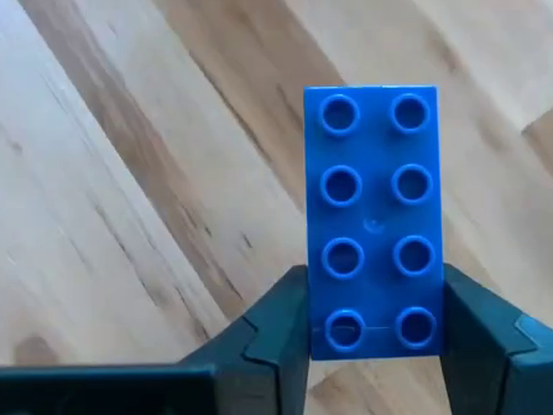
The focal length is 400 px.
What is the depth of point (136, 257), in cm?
14.8
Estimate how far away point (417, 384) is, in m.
0.144
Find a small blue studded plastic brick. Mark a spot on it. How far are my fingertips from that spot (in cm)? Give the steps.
Where the fingertips would meet: at (370, 282), depth ≈ 10.9 cm
Small blue studded plastic brick: at (370, 124), depth ≈ 9.5 cm
Ahead = object depth - fingertip depth = 9.5 - 10.9 = -1.4 cm
Right of the fingertips ≈ -0.1 cm
Down from the fingertips ≈ -4.0 cm
Total distance = sqrt(ahead^2 + right^2 + down^2) = sqrt((-1.4)^2 + (-0.1)^2 + (-4.0)^2) = 4.2 cm
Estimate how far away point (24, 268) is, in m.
0.147
